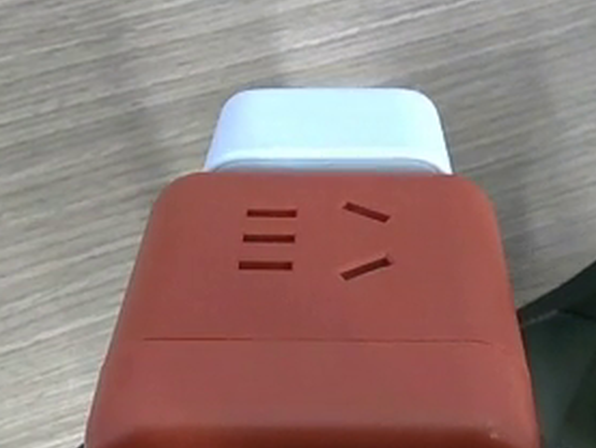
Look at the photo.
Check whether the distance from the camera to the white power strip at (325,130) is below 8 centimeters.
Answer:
nope
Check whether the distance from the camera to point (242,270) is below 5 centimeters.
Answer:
nope
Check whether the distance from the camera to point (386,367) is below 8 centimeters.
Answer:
nope
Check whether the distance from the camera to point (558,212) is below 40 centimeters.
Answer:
yep
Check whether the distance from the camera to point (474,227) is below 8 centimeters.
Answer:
nope
